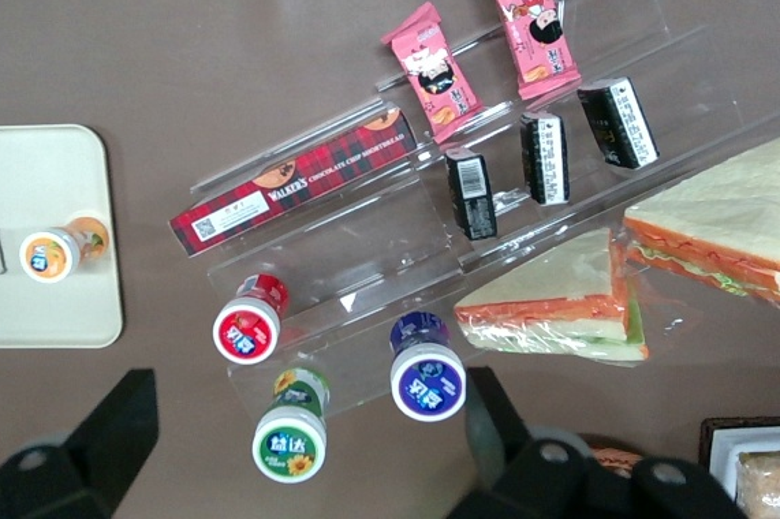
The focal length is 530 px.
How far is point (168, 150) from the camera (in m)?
0.593
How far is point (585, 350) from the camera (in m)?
0.369
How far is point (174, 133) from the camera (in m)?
0.589
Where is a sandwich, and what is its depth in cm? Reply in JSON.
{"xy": [563, 301], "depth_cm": 36.8}
